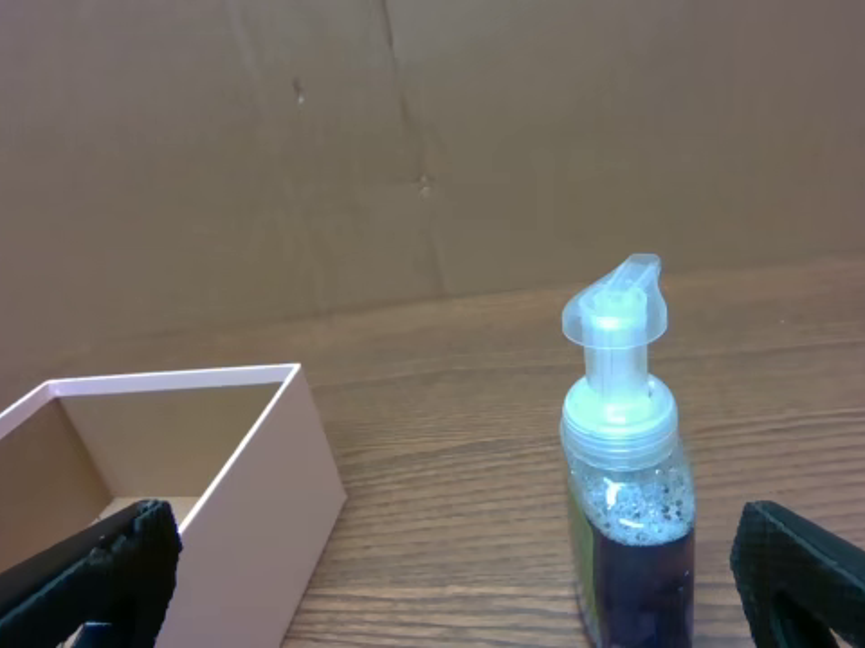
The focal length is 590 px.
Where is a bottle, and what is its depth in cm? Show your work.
Pixel: (629, 476)
Edges: (567, 460), (682, 448)
Span in pixels = √((682 - 567)² + (460 - 448)²) = 116 px
Actual span ≈ 4.1 cm
Depth = focal length · actual span / span in pixels = 590 · 4.1 / 116 = 20.9 cm
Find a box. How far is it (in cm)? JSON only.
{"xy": [202, 440], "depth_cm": 38.3}
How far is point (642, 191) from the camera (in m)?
0.565
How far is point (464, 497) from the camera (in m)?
0.365
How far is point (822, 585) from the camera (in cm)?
7.2
